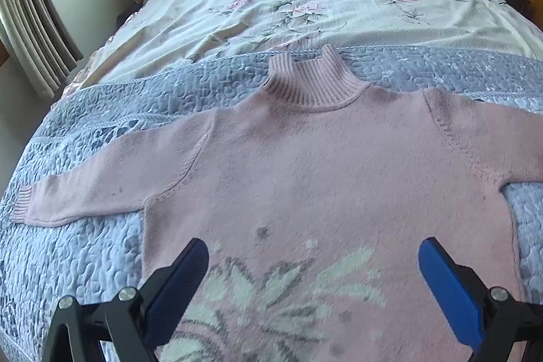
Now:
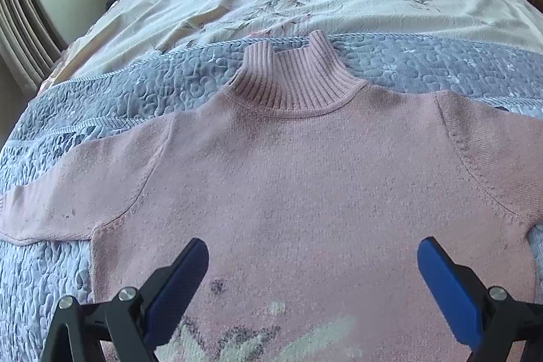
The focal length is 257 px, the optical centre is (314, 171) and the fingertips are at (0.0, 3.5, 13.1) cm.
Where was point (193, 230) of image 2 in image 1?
[240, 194]
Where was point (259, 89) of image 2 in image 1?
[287, 90]
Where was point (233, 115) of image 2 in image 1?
[267, 109]
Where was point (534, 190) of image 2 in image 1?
[507, 158]
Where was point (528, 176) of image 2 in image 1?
[501, 148]
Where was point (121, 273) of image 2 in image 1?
[174, 231]
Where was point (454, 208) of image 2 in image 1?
[441, 170]
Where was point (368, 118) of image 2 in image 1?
[372, 110]
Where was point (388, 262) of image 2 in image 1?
[393, 207]
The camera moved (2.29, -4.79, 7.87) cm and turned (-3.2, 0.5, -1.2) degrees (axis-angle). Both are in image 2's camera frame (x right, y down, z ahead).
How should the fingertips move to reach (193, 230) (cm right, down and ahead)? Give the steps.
Match in image 1: (240, 194)
Lens distortion: too large to triangulate
Depth by eye ~ 21.9 cm
Right of the camera ~ -11.4 cm
Down from the camera ~ 5.6 cm
Offset = (right, down, depth) - fingertips = (-11.4, 5.6, 21.9) - (0.0, 3.5, 13.1) = (-11.4, 2.1, 8.8) cm
Between the fingers? no
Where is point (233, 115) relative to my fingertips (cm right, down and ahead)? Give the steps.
Match in image 1: (267, 109)
Lens distortion: too large to triangulate
Depth by eye ~ 28.2 cm
Right of the camera ~ -9.3 cm
Down from the camera ~ -6.5 cm
Offset = (right, down, depth) - fingertips = (-9.3, -6.5, 28.2) - (0.0, 3.5, 13.1) = (-9.3, -10.0, 15.1) cm
Between the fingers? no
